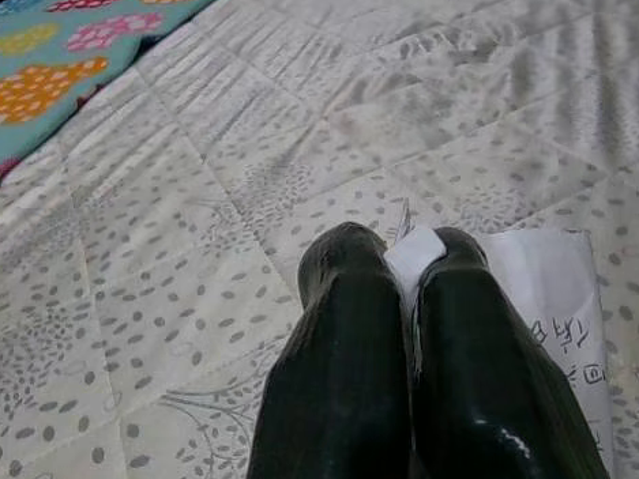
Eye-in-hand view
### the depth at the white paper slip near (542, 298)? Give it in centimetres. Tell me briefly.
Depth: 10.8 centimeters.

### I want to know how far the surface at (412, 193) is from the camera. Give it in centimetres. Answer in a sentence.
It's 34.6 centimeters away.

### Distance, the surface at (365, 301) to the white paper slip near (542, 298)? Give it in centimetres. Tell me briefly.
Best guess: 5.5 centimeters.

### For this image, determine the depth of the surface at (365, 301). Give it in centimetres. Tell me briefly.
6.9 centimeters, roughly.

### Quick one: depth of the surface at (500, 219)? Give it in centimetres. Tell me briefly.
Maybe 31.1 centimeters.

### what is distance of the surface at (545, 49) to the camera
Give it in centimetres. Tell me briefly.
46.5 centimeters from the camera.

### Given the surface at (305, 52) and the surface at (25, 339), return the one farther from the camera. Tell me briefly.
Probably the surface at (305, 52).

